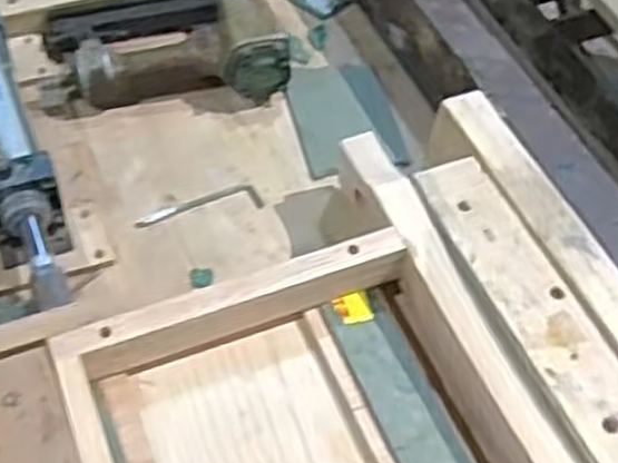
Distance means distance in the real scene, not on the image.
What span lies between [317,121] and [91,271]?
10.40 inches

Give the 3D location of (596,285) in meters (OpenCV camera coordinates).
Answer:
(0.204, 0.039, 0.637)

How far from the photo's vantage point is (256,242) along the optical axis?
0.729m

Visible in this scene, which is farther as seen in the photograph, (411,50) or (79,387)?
(411,50)

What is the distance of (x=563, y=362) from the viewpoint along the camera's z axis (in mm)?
603

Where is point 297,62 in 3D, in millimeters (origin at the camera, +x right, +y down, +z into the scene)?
(-12, -169, 870)

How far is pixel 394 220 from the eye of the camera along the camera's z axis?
0.663m

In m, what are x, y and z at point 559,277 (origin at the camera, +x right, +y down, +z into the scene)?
(0.180, 0.034, 0.641)

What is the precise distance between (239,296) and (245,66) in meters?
0.262

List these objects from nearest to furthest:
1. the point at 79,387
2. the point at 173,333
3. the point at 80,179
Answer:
the point at 79,387 → the point at 173,333 → the point at 80,179

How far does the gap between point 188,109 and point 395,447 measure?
389 millimetres

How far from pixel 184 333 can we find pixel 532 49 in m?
0.511

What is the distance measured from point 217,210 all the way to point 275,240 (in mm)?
59

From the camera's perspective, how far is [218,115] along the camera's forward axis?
820mm

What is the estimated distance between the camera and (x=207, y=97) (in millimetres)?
834

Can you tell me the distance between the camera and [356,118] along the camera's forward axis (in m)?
0.821

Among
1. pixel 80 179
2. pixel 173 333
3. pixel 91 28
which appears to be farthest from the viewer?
pixel 91 28

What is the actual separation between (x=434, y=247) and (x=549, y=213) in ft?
0.311

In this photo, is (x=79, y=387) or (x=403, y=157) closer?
(x=79, y=387)

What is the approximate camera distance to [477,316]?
621mm

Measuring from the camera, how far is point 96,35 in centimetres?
81.9

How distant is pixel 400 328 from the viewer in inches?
26.48
